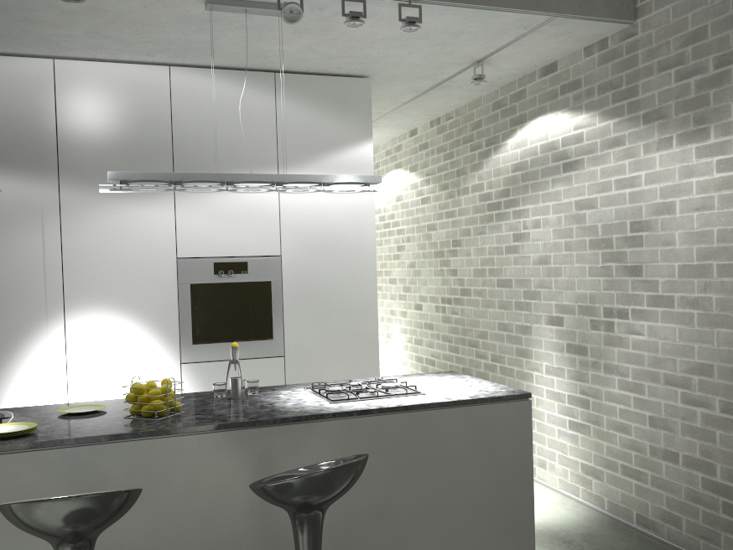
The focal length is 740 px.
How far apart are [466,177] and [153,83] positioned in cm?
274

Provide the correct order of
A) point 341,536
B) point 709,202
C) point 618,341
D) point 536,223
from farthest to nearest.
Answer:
point 536,223 > point 618,341 > point 709,202 > point 341,536

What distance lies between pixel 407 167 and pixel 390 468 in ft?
15.5

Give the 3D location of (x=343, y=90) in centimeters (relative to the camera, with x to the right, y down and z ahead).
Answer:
(-16, -131, 531)

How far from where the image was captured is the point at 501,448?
11.7 ft

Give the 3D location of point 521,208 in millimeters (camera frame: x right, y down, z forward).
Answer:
(1161, -500, 5573)

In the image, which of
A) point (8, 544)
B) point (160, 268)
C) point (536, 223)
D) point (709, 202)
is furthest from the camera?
point (536, 223)

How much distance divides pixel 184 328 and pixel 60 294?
0.79m

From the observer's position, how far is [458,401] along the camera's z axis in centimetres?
350

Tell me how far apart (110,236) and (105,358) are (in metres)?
0.79

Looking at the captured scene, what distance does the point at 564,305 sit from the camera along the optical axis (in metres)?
5.08

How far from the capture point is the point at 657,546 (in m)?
4.15

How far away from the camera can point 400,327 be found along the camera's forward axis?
7968 millimetres

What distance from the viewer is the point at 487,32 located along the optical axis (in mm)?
4449

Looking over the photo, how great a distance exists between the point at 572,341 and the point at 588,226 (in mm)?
789

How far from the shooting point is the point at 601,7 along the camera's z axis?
424cm

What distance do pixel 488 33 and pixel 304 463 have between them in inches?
109

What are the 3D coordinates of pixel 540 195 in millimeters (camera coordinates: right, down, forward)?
(1247, -568, 5322)

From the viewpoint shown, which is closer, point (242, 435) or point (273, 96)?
point (242, 435)

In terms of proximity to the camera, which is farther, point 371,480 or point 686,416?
point 686,416

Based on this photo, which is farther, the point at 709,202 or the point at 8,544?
the point at 709,202

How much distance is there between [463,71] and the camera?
5318 millimetres

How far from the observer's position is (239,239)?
5067 millimetres
